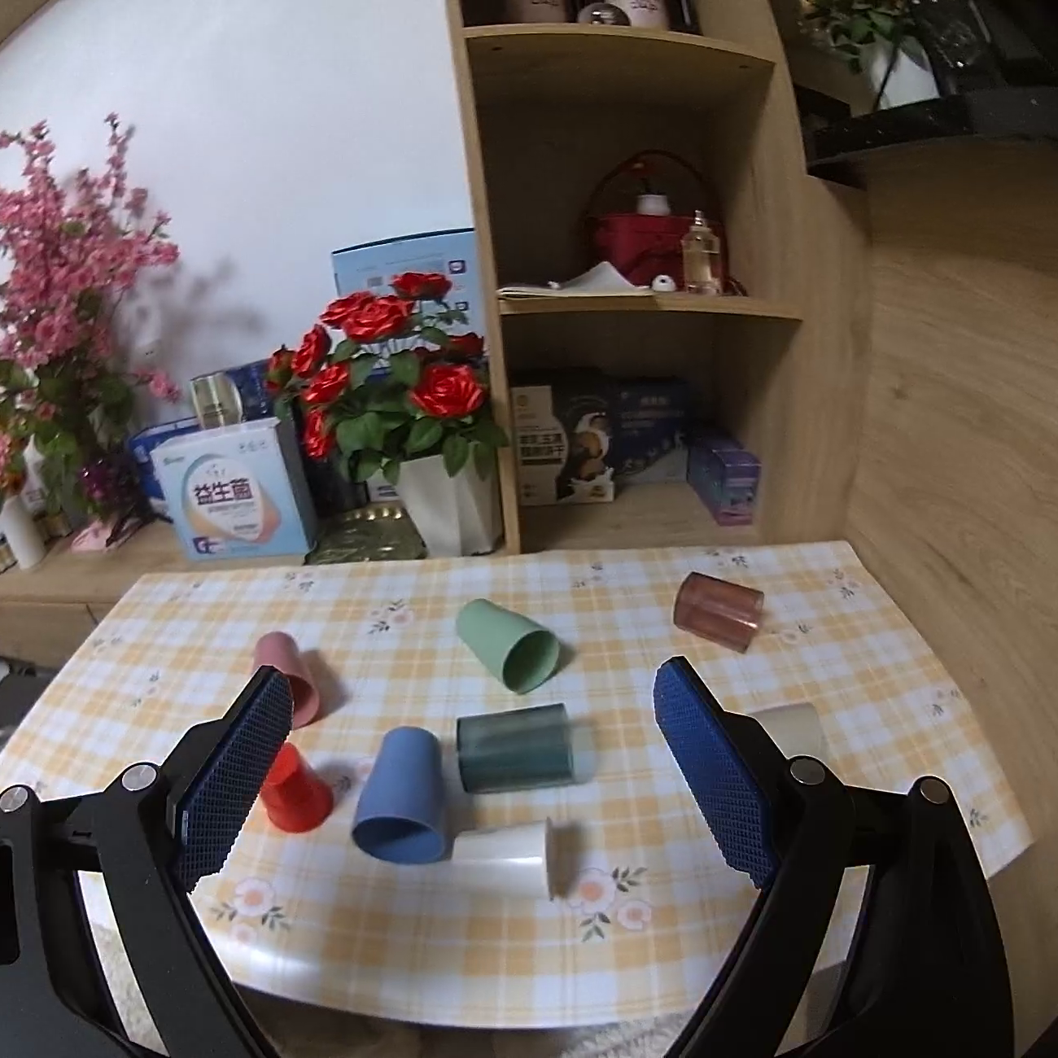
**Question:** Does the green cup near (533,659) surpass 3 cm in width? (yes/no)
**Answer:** Yes

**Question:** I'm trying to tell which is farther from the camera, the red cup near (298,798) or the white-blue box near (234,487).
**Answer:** The white-blue box

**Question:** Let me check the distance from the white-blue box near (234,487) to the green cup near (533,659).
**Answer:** 58.7 cm

